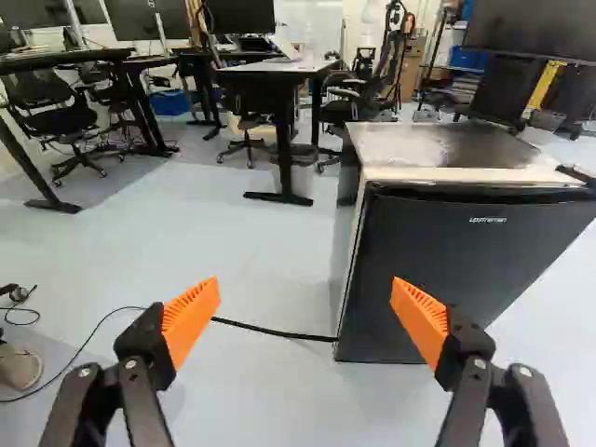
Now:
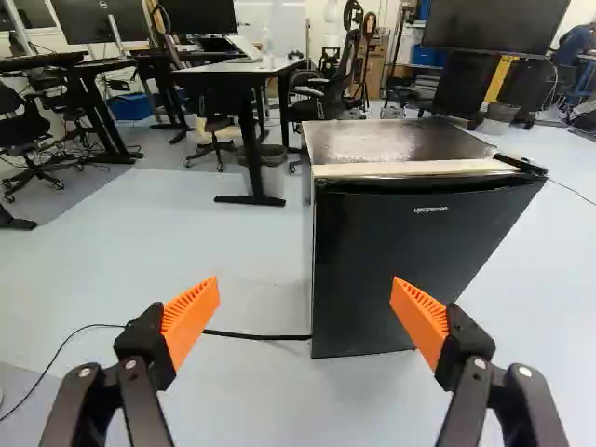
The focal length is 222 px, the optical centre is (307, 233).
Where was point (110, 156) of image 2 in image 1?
[149, 149]
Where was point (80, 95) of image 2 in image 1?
[125, 89]
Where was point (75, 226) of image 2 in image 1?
[116, 213]
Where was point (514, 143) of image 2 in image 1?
[558, 154]
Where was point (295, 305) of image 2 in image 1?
[320, 306]
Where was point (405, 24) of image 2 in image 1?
[445, 25]
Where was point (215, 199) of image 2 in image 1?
[244, 195]
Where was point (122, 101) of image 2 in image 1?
[161, 96]
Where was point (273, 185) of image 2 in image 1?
[302, 185]
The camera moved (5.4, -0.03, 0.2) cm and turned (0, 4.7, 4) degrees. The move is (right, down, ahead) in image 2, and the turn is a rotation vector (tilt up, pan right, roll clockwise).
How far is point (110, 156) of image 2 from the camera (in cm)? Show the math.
Match in image 1: (149, 149)
Lens distortion: small
Corrected for the turn = (149, 149) rotated by (0, -4.7, -4) degrees = (114, 156)
Parallax in x = 114 - 110 = 4 px, too small to triangulate
Estimated depth ≈ 243.2 cm
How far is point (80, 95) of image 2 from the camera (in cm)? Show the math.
Match in image 1: (125, 89)
Lens distortion: too large to triangulate
Estimated depth ≈ 184.7 cm
